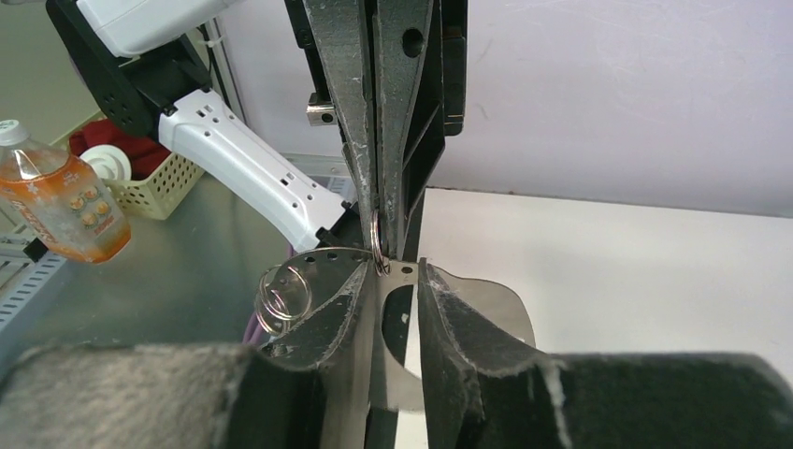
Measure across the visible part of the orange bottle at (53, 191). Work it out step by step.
Real size ≈ 9.7 cm
Edges: (25, 218), (86, 162)
Size in the image = √((86 − 25)² + (218 − 162)²) = 83 px
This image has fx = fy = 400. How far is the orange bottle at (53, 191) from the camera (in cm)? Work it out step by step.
Distance from the camera = focal length × real size / size in the image = 400 × 9.7 / 83 = 46.7 cm
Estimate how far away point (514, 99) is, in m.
0.631
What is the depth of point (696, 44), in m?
0.544
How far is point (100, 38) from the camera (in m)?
0.339
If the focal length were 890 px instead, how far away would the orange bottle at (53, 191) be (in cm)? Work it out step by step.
Distance from the camera = focal length × real size / size in the image = 890 × 9.7 / 83 = 104.0 cm
